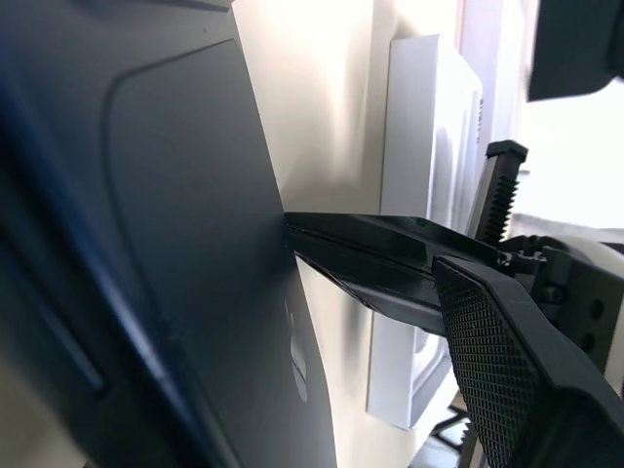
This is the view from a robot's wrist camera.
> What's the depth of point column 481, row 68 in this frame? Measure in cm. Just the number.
26.0
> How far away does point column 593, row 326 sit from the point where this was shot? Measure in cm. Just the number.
11.2
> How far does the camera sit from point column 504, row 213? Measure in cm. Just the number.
17.8
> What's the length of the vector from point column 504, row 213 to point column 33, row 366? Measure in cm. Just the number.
18.1
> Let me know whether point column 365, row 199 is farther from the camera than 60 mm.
yes
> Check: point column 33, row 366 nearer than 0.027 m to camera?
no
